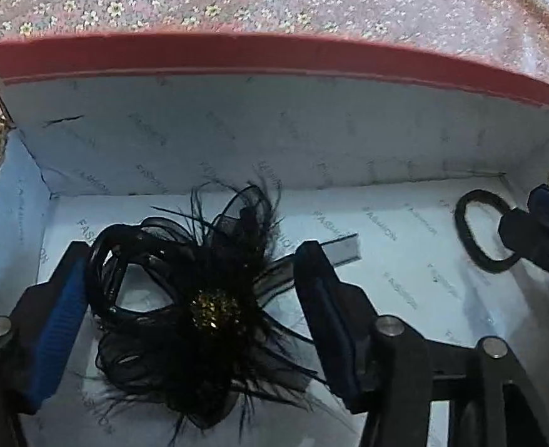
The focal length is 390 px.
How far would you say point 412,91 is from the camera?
0.420 ft

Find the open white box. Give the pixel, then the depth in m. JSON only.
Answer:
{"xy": [259, 145], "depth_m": 0.142}

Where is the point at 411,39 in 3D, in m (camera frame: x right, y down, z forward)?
(0.117, -0.138, 0.269)

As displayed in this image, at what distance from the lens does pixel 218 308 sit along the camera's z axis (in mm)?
102

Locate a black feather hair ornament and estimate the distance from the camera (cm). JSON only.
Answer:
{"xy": [203, 308], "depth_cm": 10.1}

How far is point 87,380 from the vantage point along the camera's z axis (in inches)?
4.74

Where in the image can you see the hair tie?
(463, 233)

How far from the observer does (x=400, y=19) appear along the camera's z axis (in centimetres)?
28.1

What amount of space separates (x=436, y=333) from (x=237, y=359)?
0.106 meters

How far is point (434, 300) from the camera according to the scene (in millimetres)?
171

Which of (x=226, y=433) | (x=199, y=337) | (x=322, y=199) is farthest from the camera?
(x=322, y=199)

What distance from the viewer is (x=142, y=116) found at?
11.4cm

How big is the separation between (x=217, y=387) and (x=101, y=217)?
0.089 meters

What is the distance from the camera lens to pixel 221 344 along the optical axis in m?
0.102

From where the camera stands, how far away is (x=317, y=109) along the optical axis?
5.08 inches

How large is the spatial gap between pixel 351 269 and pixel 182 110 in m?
0.100

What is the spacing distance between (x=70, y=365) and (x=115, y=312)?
51 millimetres

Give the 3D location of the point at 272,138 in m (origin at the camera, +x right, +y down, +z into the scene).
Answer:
(0.000, -0.031, 0.140)

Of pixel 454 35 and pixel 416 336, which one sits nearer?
pixel 416 336

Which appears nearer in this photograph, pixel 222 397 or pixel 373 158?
pixel 222 397
